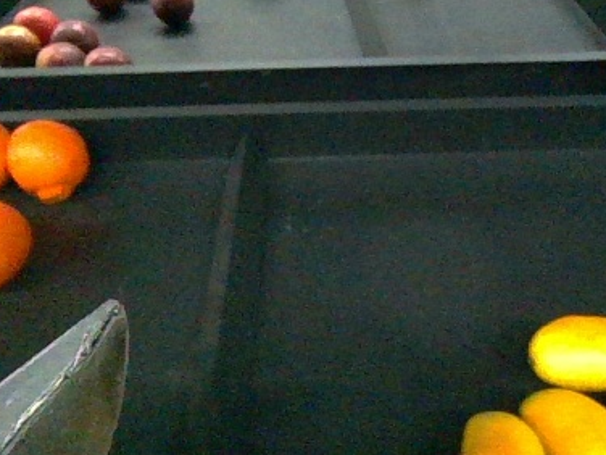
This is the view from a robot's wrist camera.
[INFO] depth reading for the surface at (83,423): 8.7 cm.
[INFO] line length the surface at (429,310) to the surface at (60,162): 44.3 cm.
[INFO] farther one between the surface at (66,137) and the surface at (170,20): The surface at (170,20).
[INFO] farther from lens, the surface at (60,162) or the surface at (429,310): The surface at (60,162).
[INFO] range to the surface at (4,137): 76.9 cm.
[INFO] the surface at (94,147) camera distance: 81.0 cm.
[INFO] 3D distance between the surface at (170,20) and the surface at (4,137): 46.9 cm.
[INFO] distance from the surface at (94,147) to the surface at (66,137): 5.3 cm.
